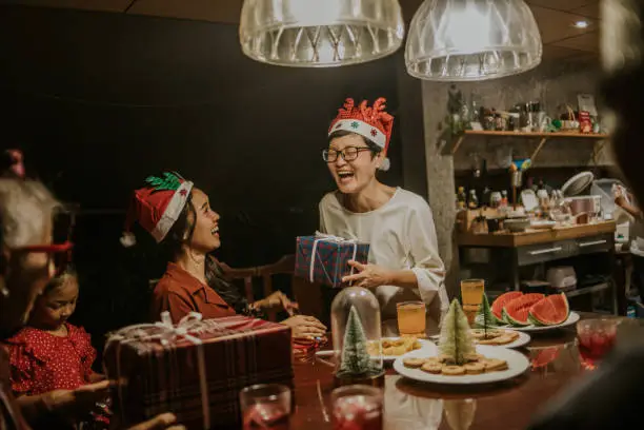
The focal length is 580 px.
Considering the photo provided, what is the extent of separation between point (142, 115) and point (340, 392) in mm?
2916

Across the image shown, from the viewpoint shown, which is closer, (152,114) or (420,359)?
(420,359)

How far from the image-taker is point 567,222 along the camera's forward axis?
534cm

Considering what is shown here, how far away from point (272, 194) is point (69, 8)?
169 cm

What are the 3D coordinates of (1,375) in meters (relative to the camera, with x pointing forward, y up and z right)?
(1.04, -0.29, -0.57)

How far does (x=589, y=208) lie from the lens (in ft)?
18.3

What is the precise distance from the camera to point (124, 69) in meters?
3.59

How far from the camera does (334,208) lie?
2904mm

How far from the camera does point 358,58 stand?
5.56ft

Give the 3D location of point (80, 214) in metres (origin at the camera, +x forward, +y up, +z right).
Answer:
(3.39, 0.00, -1.41)

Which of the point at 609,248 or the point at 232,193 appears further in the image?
the point at 609,248

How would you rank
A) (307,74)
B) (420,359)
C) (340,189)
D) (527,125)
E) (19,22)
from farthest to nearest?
1. (527,125)
2. (307,74)
3. (19,22)
4. (340,189)
5. (420,359)

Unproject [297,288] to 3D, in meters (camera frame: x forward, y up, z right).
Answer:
(2.67, -0.34, -0.11)

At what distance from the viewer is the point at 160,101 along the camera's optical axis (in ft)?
12.1

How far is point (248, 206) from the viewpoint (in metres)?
3.93

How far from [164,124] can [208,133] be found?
0.98ft

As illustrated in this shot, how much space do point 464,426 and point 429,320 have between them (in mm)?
1260

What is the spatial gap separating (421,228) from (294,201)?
5.12 ft

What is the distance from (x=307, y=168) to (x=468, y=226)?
5.17ft

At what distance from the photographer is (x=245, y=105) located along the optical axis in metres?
3.98

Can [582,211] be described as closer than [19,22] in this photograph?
No

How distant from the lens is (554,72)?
6.19 meters

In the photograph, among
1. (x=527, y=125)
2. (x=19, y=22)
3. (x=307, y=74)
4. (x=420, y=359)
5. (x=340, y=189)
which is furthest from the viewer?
(x=527, y=125)
